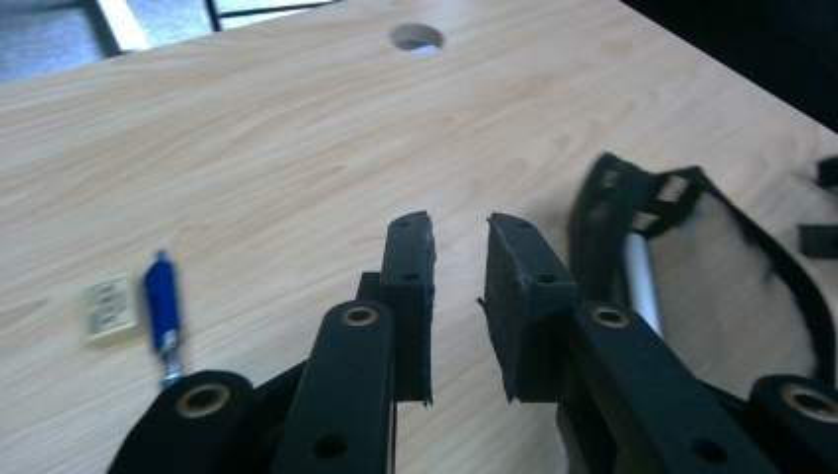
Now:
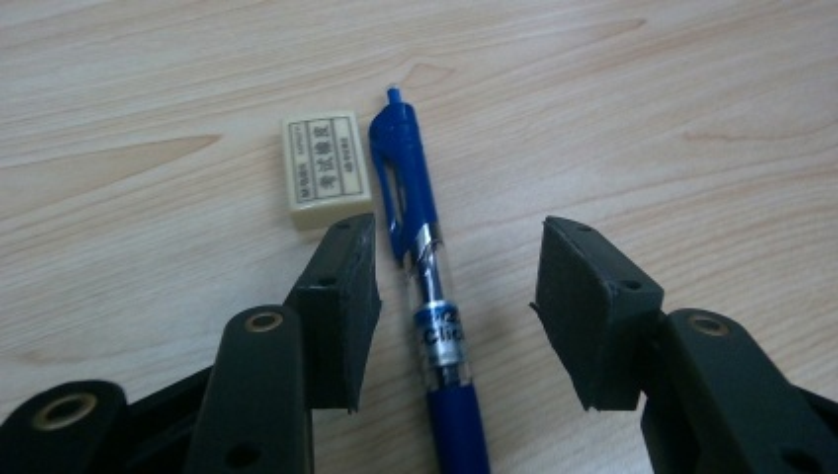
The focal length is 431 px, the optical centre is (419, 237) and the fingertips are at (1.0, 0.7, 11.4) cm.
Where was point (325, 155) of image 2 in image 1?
[107, 304]
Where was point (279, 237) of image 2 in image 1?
[85, 357]
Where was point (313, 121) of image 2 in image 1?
[102, 284]
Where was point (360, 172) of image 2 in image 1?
[129, 310]
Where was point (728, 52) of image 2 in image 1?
[393, 178]
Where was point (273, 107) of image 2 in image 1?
[86, 274]
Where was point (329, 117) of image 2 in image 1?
[114, 279]
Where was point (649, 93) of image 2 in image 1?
[335, 217]
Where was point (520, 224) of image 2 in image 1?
[241, 317]
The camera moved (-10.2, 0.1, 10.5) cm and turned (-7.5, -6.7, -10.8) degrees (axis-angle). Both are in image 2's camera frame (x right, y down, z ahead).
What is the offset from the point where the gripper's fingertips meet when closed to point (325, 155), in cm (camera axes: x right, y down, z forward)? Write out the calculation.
Same point in image 1: (107, 304)
Lens distortion: small
Without the rotation = (107, 304) rotated by (7.5, 6.7, 10.8) degrees = (177, 194)
Parallax in x = 177 - 325 = -148 px
Pixels from centre = 177 - 419 = -242 px
Depth = (focal length · move right - pixels from centre · move ahead) / parallax = (431 · (-10.2) - (-242) · 10.5) / (-148) = (-4396.2 - (-2541)) / (-148) = -1855.2 / (-148) = 12.5 cm
Right of the camera = (x - centre x) · depth / focal length = (325 - 419) · 12.5 / 431 = -2.7 cm
Down from the camera = (y - centre y) · depth / focal length = (155 - 237) · 12.5 / 431 = -2.4 cm
From the fingertips = (right, down, depth) - fingertips = (-2.7, -2.4, 12.5) - (1.0, 0.7, 11.4) = (-3.7, -3.1, 1.1) cm
Between the fingers? no
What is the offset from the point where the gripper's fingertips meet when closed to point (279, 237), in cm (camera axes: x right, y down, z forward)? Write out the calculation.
Same point in image 1: (85, 357)
Lens distortion: small
Without the rotation = (85, 357) rotated by (7.5, 6.7, 10.8) degrees = (154, 238)
Parallax in x = 154 - 279 = -125 px
Pixels from centre = 154 - 419 = -265 px
Depth = (focal length · move right - pixels from centre · move ahead) / parallax = (431 · (-10.2) - (-265) · 10.5) / (-125) = (-4396.2 - (-2782.5)) / (-125) = -1613.7 / (-125) = 12.9 cm
Right of the camera = (x - centre x) · depth / focal length = (279 - 419) · 12.9 / 431 = -4.2 cm
Down from the camera = (y - centre y) · depth / focal length = (237 - 237) · 12.9 / 431 = 0.0 cm
From the fingertips = (right, down, depth) - fingertips = (-4.2, 0.0, 12.9) - (1.0, 0.7, 11.4) = (-5.2, -0.7, 1.5) cm
Between the fingers? no
